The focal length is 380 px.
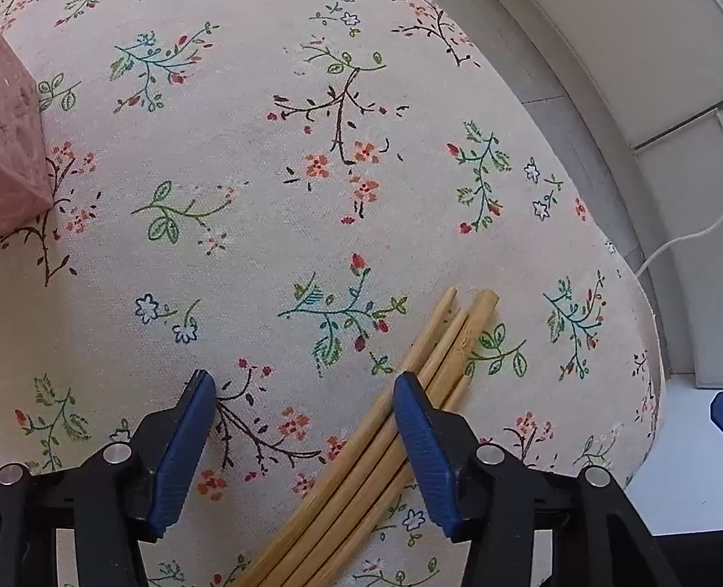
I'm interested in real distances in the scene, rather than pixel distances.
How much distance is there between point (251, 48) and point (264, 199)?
72 millimetres

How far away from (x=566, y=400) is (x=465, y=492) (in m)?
0.112

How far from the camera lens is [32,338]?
9.9 centimetres

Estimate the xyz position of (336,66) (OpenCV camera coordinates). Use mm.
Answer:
(-8, -96, 143)

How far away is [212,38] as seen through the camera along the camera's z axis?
0.130m

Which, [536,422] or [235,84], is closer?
[235,84]

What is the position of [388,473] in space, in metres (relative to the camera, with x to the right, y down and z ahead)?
(0.011, 0.064, 0.126)

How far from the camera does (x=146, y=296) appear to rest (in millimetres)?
114

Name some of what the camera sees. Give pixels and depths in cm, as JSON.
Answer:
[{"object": "cloth", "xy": [245, 128], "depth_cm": 13.0}]

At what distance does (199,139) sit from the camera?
124 mm

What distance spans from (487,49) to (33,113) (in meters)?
0.643

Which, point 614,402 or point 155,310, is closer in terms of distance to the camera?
point 155,310

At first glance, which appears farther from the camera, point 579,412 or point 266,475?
point 579,412

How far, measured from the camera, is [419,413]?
101mm

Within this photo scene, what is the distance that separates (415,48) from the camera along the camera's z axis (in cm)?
15.7

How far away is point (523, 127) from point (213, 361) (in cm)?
17.4

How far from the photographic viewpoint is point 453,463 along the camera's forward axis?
3.09 inches

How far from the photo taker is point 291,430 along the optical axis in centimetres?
12.3
